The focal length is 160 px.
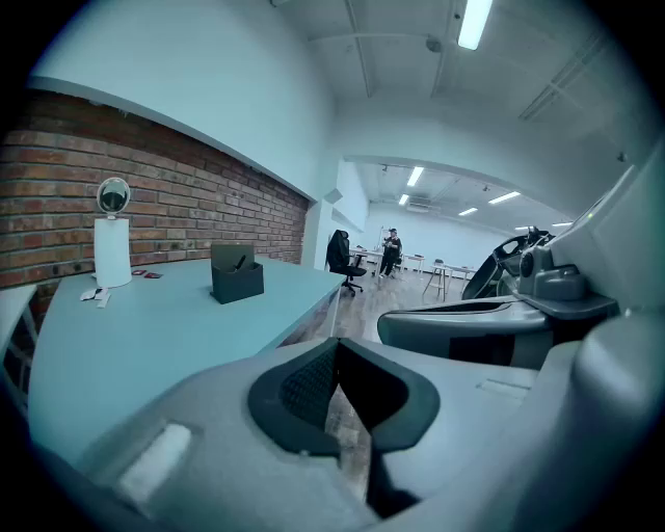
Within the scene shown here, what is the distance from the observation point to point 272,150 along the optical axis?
97.3 centimetres

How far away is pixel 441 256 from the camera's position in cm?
522.7

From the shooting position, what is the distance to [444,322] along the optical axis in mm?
70

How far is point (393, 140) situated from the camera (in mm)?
1620

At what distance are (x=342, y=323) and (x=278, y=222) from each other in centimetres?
131.2

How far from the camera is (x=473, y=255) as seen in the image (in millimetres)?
4833

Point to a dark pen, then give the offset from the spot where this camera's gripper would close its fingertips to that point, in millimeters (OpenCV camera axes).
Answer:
[240, 263], offset (-284, -58, 318)

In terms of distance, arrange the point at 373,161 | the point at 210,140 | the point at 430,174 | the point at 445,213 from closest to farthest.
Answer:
1. the point at 210,140
2. the point at 373,161
3. the point at 430,174
4. the point at 445,213

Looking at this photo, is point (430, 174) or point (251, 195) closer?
point (251, 195)

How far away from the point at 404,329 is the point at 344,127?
2538 mm

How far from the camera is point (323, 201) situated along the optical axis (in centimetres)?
193.6

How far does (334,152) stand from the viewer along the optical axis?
1.78 metres

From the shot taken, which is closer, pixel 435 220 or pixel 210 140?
pixel 210 140

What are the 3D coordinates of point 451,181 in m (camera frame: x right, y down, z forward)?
(3.303, -2.349, 3.473)

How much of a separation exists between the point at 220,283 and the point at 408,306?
285.1 centimetres

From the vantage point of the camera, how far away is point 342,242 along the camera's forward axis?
2.88 metres

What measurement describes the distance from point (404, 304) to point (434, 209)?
4477 millimetres

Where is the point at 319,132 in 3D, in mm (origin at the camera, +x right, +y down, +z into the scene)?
(-163, -1564, 1520)
